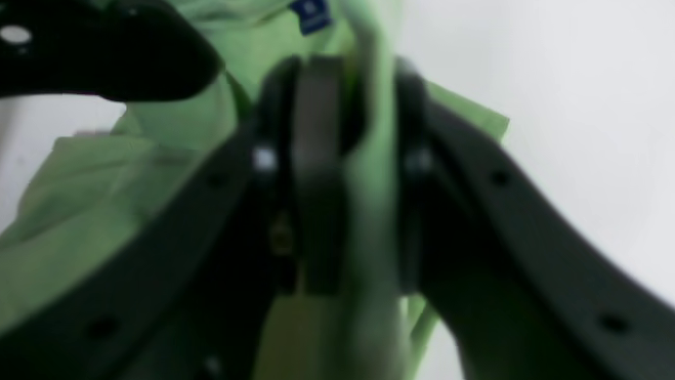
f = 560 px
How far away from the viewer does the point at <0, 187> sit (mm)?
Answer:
293 millimeters, roughly.
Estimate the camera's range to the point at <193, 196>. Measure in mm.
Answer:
Approximately 83 millimeters.
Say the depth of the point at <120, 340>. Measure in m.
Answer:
0.059 meters, roughly.
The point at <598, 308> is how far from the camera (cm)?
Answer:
It's about 6.0 centimeters away.
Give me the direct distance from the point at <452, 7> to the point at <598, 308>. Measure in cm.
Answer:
28.5 centimeters or so.
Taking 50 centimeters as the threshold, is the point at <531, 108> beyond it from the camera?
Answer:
No.
